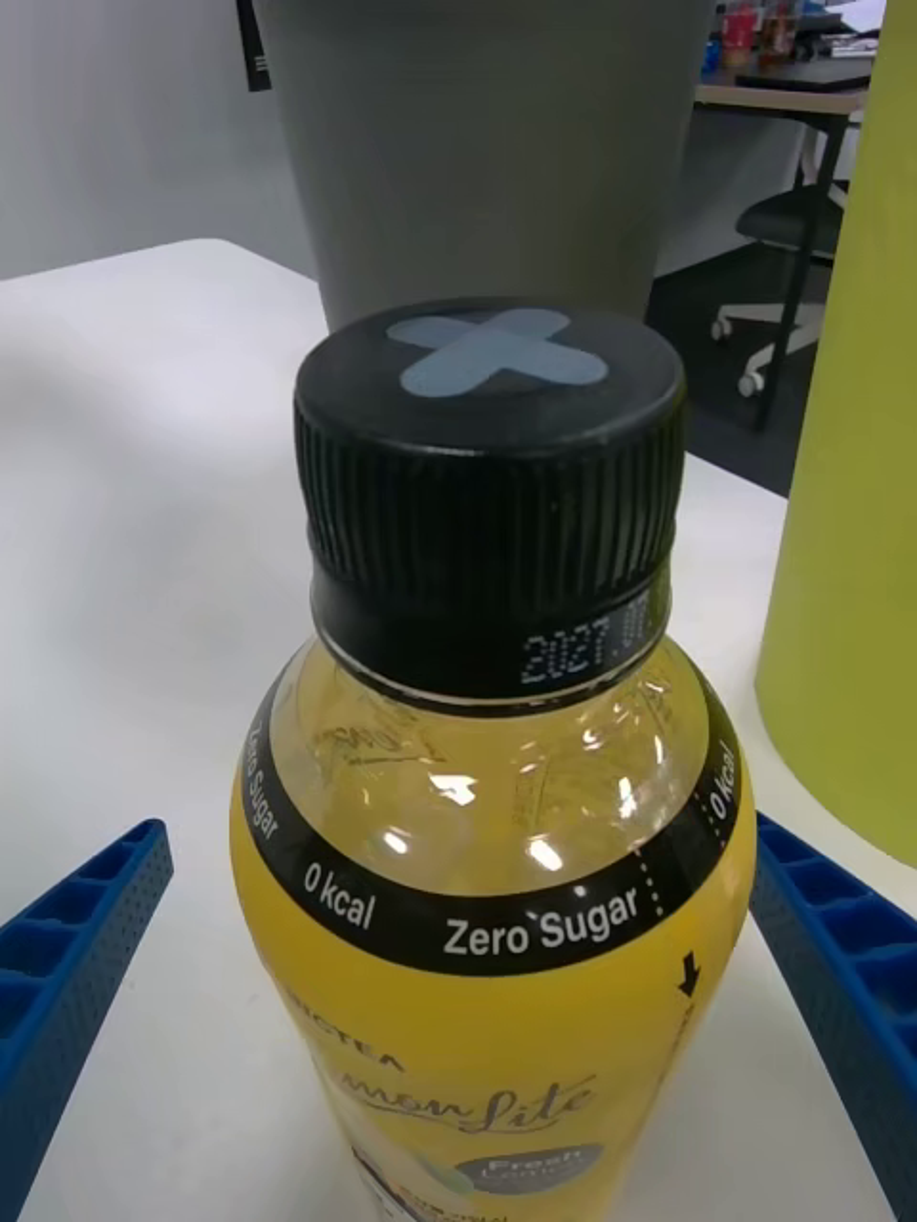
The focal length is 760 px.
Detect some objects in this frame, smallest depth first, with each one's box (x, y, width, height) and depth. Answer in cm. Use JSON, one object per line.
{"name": "lime green cylinder", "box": [757, 0, 160, 865], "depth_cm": 24.1}
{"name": "gray container", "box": [258, 0, 455, 327], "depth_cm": 28.3}
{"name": "wooden desk", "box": [695, 69, 174, 361], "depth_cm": 158.5}
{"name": "black laptop", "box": [736, 57, 137, 37], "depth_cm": 165.4}
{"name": "office chair", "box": [711, 130, 135, 267], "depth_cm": 204.0}

